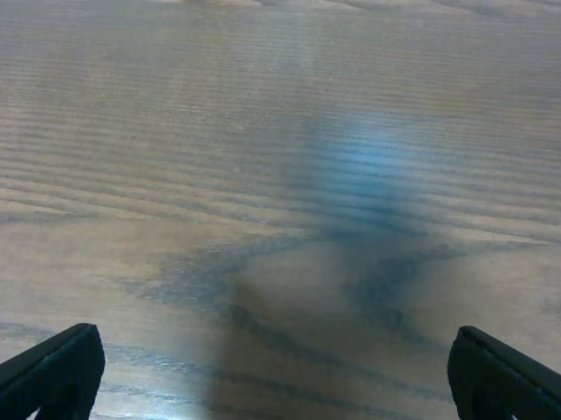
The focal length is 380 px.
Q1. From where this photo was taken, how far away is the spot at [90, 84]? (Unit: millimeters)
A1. Approx. 252 millimeters

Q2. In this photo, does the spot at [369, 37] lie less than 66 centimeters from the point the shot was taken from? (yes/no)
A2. Yes

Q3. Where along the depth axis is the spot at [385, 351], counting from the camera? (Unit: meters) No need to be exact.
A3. Approx. 0.19 meters

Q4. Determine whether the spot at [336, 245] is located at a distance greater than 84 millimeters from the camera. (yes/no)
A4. Yes

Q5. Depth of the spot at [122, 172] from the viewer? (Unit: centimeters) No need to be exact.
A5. Approx. 22 centimeters

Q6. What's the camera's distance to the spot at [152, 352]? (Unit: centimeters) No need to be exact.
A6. Approx. 18 centimeters

